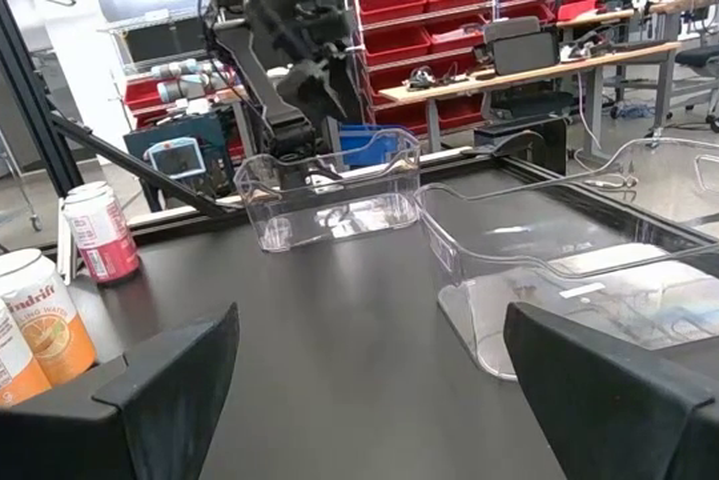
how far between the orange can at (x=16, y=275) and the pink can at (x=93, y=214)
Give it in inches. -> 9.4 in
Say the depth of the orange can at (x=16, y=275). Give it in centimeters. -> It's roughly 35.6 cm from the lens.
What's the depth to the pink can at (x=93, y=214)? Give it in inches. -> Depth: 22.7 in.
